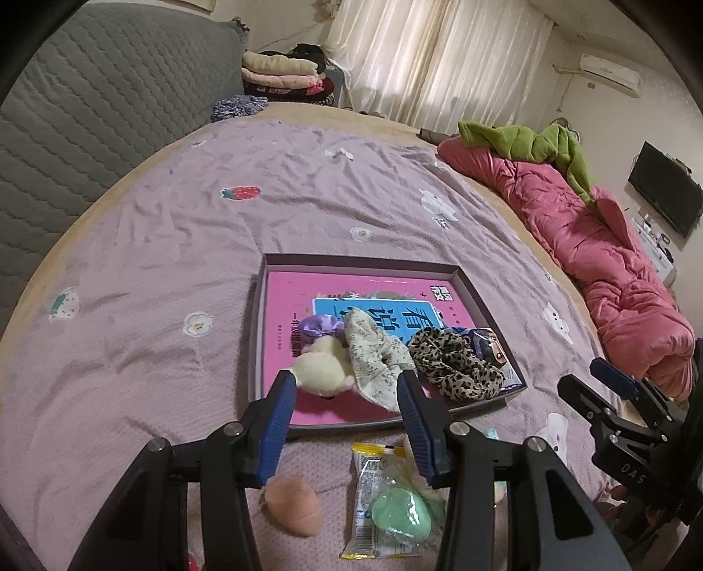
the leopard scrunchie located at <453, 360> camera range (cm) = 27.6
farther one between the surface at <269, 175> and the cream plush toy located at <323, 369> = surface at <269, 175>
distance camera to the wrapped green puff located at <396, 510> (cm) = 16.2
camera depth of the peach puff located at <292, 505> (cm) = 15.8
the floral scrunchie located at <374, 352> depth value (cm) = 23.9
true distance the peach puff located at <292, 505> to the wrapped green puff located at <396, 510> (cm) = 7.8
